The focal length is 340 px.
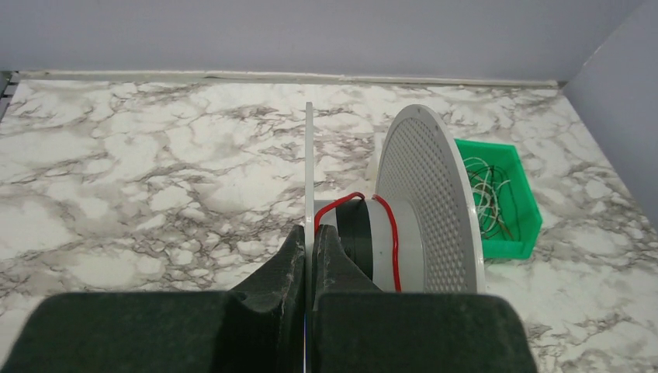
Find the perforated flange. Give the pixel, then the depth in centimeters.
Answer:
(434, 194), 16.1 centimeters

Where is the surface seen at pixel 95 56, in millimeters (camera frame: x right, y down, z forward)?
(-421, -238, 592)

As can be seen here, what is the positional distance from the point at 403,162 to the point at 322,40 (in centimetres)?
51.3

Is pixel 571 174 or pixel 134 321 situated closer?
pixel 134 321

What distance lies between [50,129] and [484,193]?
28.07 inches

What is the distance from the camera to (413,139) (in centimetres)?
18.5

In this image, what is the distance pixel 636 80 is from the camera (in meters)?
0.67

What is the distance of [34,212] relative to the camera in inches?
18.16

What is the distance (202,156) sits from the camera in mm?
548

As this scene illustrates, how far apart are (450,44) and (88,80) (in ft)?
2.27

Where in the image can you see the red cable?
(393,226)

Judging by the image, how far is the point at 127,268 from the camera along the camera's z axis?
442 millimetres

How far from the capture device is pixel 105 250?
1.475 feet

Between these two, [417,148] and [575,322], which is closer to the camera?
[417,148]

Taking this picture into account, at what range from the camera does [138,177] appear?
511 mm

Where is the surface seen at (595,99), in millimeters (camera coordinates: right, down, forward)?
(601, -208, 757)

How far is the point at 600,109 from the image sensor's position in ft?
2.44

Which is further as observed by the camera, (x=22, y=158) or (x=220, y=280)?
(x=22, y=158)

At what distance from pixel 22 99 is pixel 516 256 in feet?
2.72
